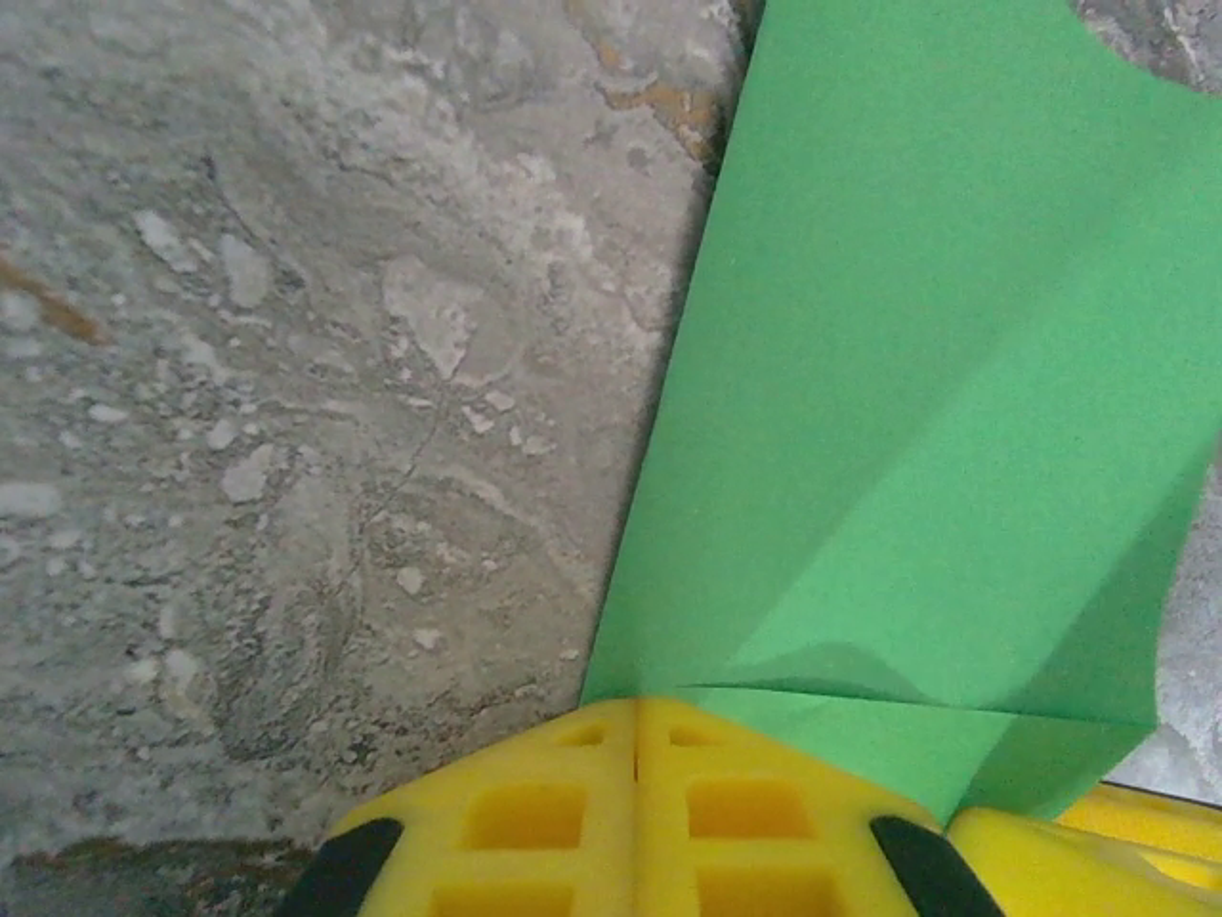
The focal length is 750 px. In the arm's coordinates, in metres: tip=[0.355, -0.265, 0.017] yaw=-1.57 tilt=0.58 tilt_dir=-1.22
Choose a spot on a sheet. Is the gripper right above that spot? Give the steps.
Sheet: at (917, 383)
Spot straight below the gripper: (629, 740)
Error right in the picture: about 0.045 m
Error up in the picture: about 0.041 m
Picture right, in the arm's axes = (cos(yaw), sin(yaw)) = (cos(-1.57), sin(-1.57)) = (0.001, -1.000)
Picture up, in the arm's axes = (-sin(yaw), cos(yaw)) = (1.000, 0.001)
Move = error right * picture right + error up * picture up = 0.045 * (0.001, -1.000) + 0.041 * (1.000, 0.001) = (0.041, -0.045) m
Target = tip + move = (0.355, -0.265) + (0.041, -0.045) = (0.396, -0.310) m
Distance to move = sqrt(0.041^2 + (-0.045)^2) = 0.061 m
Lined up (within 0.02 m)? 0.061 >= 0.02, so no
